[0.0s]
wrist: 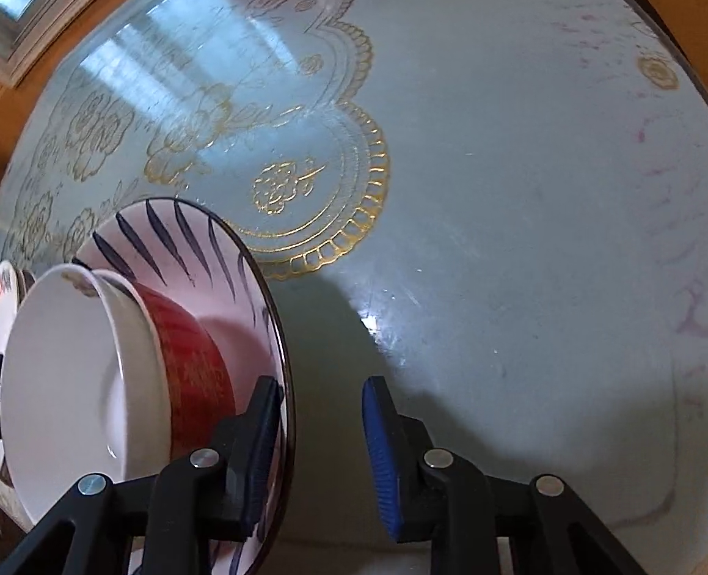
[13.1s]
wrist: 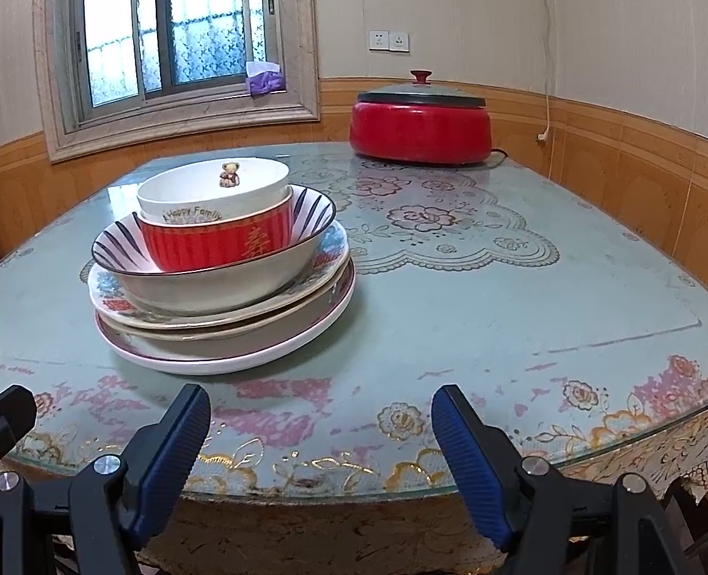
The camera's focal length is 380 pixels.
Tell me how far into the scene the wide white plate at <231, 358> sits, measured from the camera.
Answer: 7.9 in
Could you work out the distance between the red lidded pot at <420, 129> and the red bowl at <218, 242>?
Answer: 23.2 in
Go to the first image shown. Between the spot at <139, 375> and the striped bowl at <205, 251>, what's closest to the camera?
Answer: The spot at <139, 375>
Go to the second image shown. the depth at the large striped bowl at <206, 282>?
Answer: 7.8 in
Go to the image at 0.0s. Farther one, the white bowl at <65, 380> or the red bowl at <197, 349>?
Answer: The white bowl
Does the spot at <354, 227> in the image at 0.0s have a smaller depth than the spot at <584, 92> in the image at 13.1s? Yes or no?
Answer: Yes
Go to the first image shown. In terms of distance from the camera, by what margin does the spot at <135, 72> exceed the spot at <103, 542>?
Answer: 11.3 in
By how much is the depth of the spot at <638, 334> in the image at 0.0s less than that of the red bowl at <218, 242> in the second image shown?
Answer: 4.0 in
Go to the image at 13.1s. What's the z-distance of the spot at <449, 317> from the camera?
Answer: 11.2 in
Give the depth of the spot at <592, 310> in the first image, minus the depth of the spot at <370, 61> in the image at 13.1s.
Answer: -49.8 in
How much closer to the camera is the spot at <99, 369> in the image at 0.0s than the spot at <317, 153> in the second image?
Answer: 28.5 in
